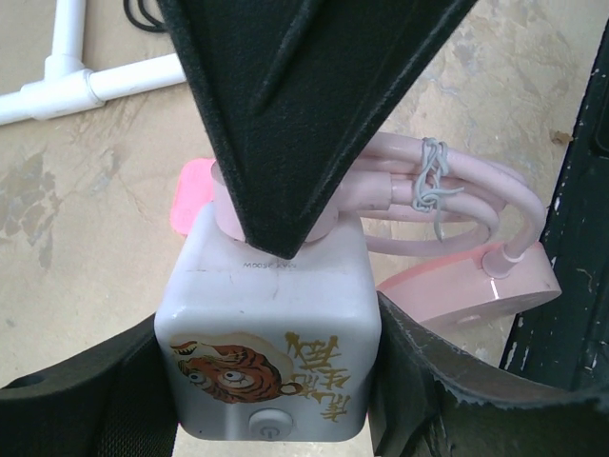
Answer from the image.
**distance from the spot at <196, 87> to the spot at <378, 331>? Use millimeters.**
about 68 mm

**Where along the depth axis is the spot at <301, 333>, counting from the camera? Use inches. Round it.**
about 4 in

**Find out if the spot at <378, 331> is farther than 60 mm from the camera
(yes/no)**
yes

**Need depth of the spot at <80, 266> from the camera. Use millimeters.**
about 348 mm

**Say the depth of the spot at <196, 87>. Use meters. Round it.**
about 0.08 m

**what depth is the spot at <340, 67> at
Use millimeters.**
about 75 mm

